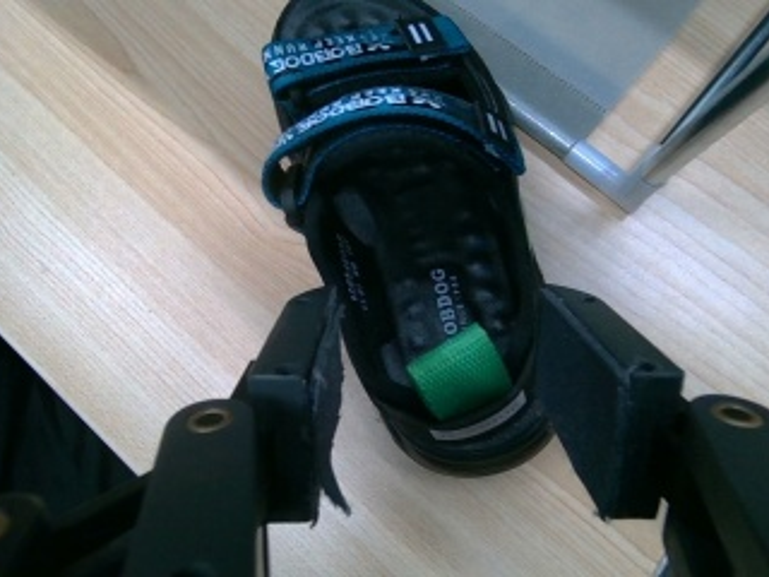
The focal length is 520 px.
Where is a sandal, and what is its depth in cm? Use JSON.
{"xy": [395, 162], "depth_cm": 19.9}
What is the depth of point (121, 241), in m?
0.22
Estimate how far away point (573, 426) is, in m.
0.09
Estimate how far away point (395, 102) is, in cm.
13.1
